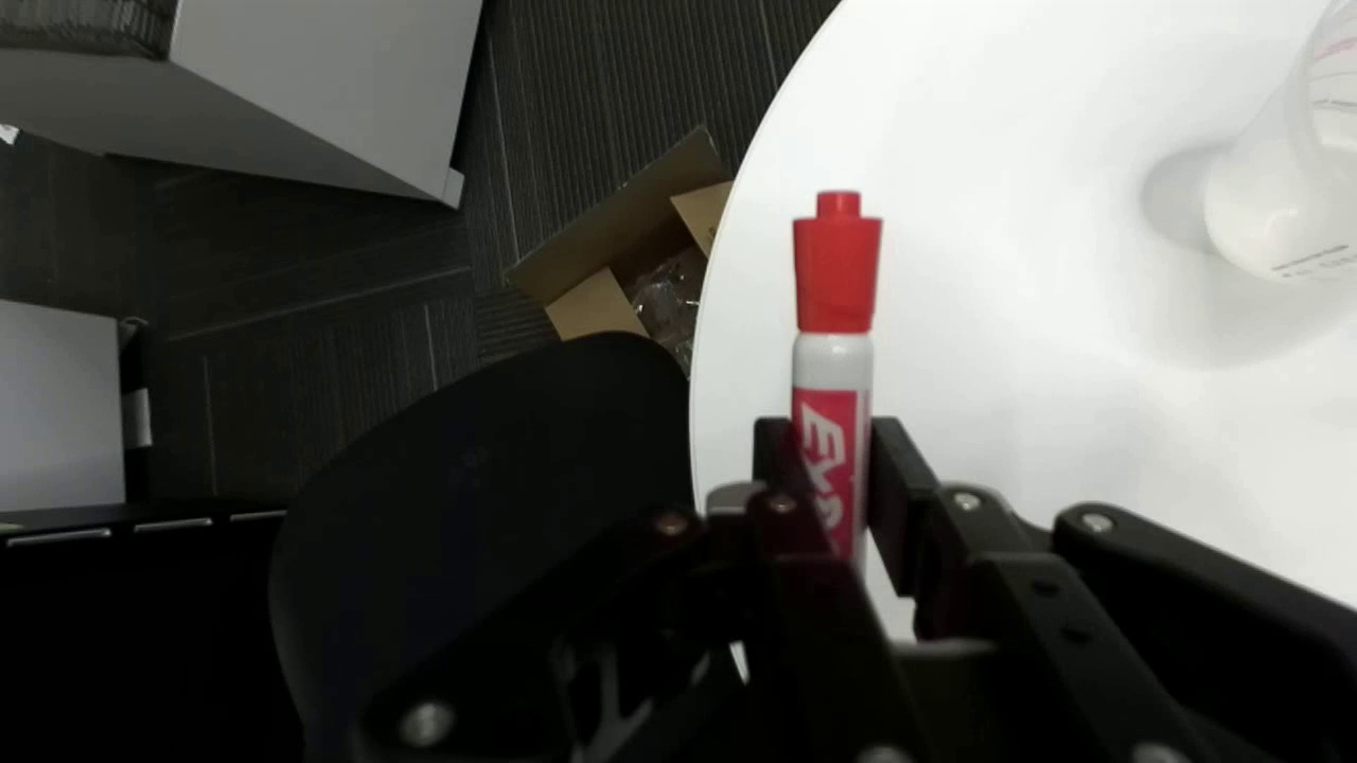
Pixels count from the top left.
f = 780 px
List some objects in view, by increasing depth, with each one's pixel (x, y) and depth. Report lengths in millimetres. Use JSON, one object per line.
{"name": "clear plastic cup", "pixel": [1281, 201], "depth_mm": 273}
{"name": "black chair", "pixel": [450, 508], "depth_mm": 676}
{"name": "white cabinet", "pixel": [365, 94], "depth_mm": 986}
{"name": "cardboard box", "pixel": [584, 277], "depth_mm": 994}
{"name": "white cabinet", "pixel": [62, 432], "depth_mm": 1172}

